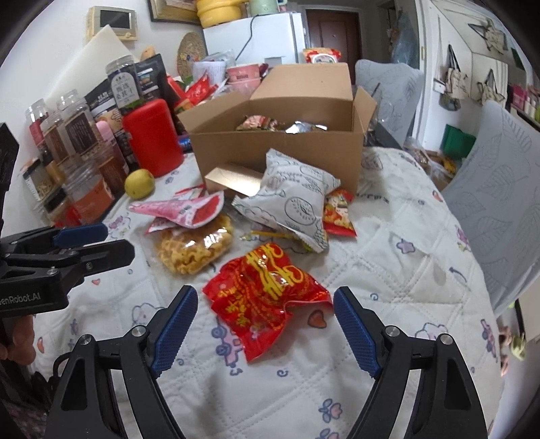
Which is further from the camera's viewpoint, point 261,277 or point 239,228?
point 239,228

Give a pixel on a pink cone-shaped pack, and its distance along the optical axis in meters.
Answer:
(182, 210), 0.213 meters

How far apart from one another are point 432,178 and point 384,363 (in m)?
1.64

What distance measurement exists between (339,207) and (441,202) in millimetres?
184

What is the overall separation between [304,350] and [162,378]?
124 mm

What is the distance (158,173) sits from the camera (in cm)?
37.1

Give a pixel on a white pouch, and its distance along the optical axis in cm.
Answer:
(297, 199), 16.9 cm

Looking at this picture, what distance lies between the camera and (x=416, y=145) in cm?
137.9

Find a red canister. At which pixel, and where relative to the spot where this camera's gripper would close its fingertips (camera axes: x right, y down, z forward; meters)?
(154, 136), offset (-0.213, -0.215, 0.195)

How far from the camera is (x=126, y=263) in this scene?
0.12 m

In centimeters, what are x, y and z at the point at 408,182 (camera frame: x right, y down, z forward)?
(21.6, -7.3, 25.5)

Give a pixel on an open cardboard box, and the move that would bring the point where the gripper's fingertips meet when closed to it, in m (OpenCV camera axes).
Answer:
(236, 147), offset (-0.038, -0.141, 0.117)

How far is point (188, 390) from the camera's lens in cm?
12.2

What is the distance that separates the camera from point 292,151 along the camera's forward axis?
22.6 centimetres

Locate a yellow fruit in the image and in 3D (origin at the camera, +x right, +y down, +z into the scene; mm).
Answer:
[139, 183], at (-218, -81, 305)

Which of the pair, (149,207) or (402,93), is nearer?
(149,207)

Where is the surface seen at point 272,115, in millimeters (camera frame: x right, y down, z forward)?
(15, -257, 417)

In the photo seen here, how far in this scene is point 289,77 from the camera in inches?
16.77

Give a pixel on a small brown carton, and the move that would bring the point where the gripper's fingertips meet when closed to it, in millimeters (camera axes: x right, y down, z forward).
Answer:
[233,178], offset (-41, -99, 116)

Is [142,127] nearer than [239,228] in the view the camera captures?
No

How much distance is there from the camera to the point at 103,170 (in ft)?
0.97

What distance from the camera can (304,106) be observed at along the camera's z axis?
380 mm

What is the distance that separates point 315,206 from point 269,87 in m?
0.41
